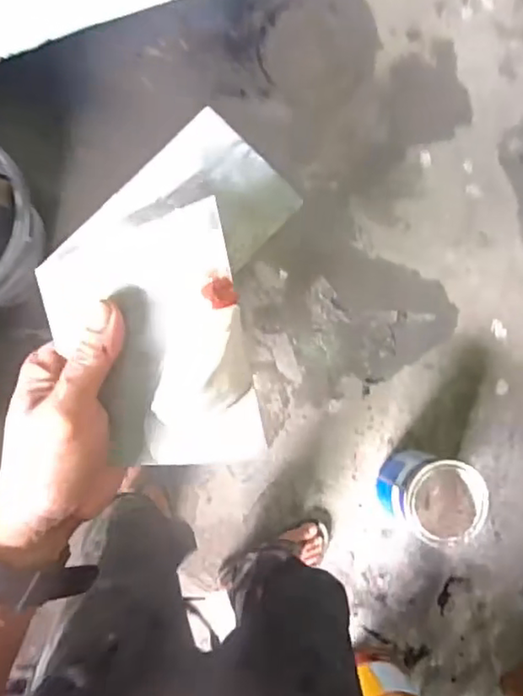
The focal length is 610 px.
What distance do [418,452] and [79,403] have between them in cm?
123.3

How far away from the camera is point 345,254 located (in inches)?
57.21

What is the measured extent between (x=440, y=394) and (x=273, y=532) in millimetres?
517

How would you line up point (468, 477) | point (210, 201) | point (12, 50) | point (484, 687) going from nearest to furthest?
point (210, 201)
point (12, 50)
point (468, 477)
point (484, 687)

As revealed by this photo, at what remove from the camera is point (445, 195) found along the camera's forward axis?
1492mm

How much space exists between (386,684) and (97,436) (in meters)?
1.335

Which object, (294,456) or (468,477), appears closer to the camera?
(468,477)

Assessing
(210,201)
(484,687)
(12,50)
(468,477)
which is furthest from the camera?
(484,687)

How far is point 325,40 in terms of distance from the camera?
1.438 metres

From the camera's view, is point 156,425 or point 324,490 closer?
point 156,425

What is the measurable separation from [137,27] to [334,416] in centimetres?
101.1

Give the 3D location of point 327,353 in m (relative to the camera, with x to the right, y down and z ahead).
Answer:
(0.157, 0.013, 1.444)

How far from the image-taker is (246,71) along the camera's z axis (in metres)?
1.460

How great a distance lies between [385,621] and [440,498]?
0.317m

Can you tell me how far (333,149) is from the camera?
4.743 ft

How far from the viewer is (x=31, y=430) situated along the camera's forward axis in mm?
318

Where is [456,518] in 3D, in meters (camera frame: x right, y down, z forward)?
(0.441, 0.386, 1.367)

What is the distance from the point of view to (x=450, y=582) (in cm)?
143.5

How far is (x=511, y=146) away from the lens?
4.995 ft

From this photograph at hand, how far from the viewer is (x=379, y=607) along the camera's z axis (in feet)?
4.623

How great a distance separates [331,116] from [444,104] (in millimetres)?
291

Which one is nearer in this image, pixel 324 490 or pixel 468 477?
pixel 468 477

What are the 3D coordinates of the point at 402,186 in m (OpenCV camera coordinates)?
(0.346, -0.395, 1.488)
